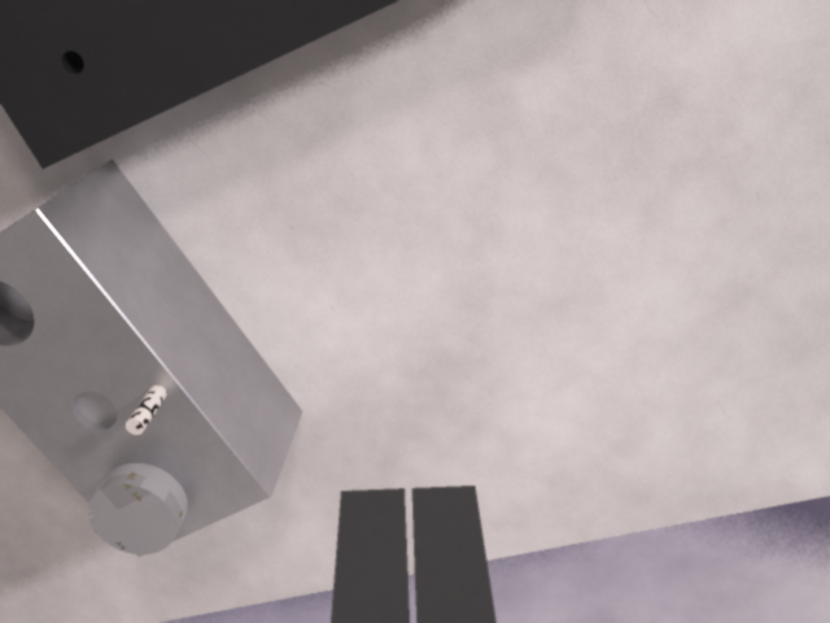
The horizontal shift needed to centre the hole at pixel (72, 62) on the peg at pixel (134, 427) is 12 centimeters.
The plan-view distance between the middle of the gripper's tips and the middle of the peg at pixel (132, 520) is 17 centimeters.
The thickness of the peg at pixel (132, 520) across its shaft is 3 centimeters.
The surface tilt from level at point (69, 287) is 0°.
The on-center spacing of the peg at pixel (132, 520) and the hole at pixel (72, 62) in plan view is 17 centimeters.
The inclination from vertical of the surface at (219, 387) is 0°.
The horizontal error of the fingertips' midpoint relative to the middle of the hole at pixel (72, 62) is 13 centimeters.
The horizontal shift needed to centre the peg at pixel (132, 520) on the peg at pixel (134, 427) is 5 centimeters.
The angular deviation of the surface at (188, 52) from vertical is 90°.
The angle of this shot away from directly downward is 27°.
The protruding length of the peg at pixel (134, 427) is 2 centimeters.
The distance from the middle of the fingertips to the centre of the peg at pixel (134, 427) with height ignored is 13 centimeters.
